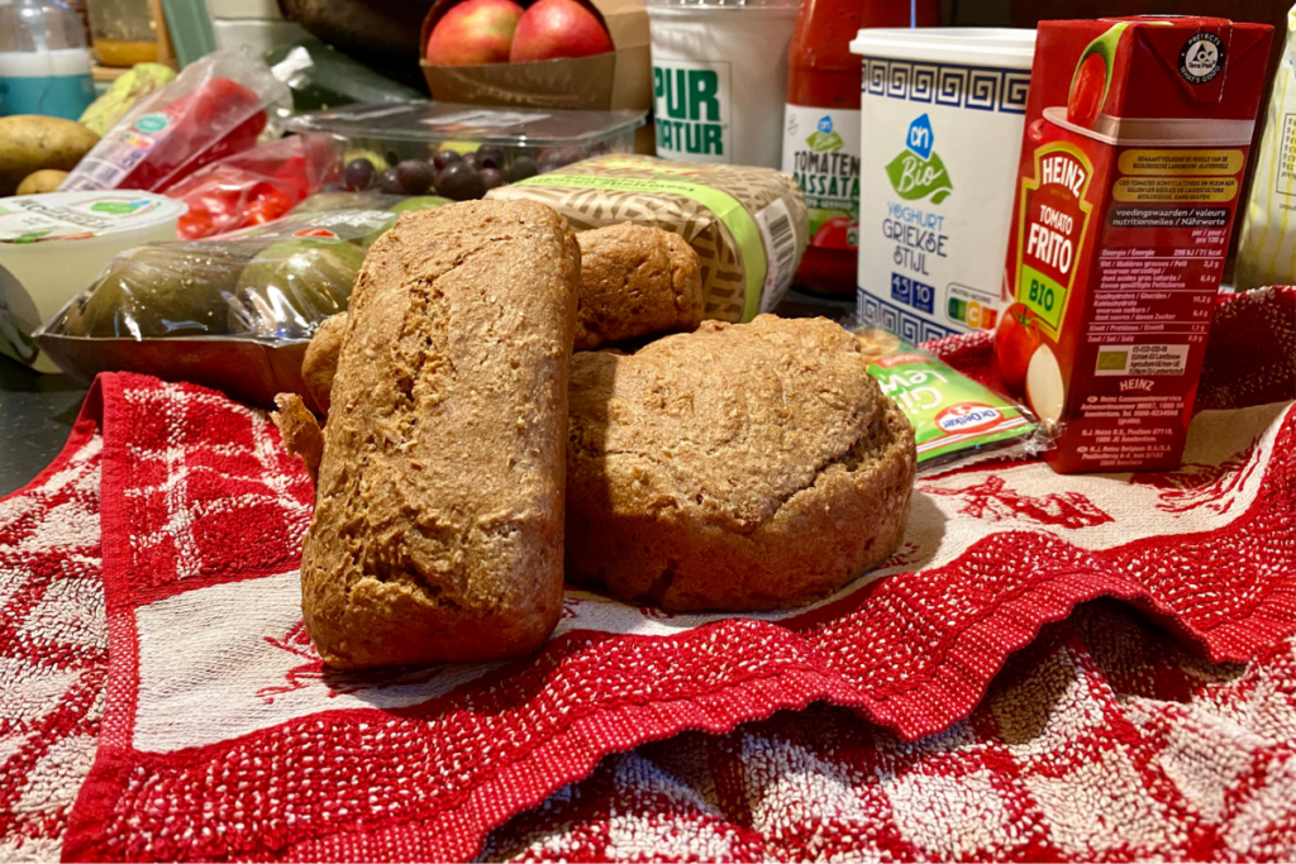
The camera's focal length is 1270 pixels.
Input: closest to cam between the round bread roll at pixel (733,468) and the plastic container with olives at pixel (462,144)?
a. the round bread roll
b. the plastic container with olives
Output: a.
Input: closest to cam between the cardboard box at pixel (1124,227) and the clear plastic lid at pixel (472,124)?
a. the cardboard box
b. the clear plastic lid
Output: a.
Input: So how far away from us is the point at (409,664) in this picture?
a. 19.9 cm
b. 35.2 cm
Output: b.
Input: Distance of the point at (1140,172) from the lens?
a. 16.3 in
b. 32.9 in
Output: a.
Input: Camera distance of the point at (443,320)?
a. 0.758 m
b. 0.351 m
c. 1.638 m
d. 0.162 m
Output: b.
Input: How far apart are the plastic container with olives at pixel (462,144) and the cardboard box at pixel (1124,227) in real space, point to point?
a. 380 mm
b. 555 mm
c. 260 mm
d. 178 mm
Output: a.
